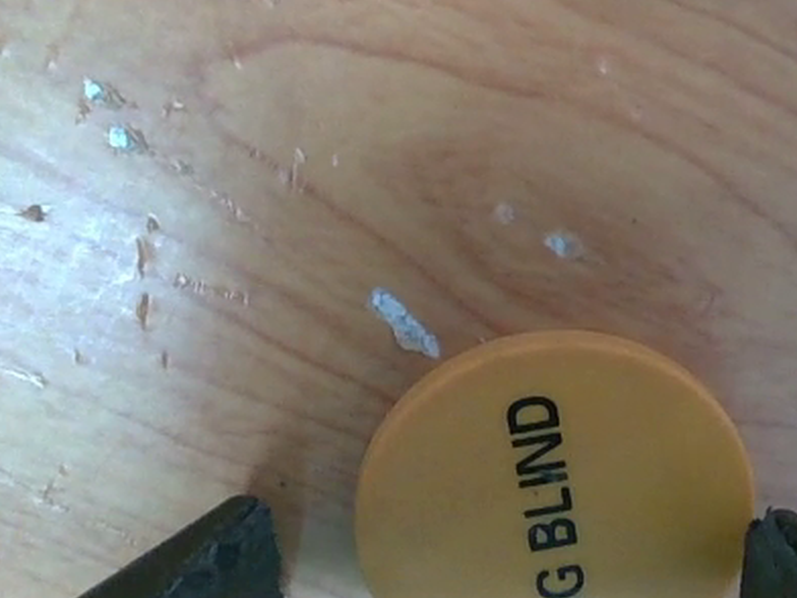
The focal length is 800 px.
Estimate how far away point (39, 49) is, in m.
0.078
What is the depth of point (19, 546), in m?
0.095
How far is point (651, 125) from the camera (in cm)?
8.4
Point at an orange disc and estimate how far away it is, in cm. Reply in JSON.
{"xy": [558, 493], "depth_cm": 9.3}
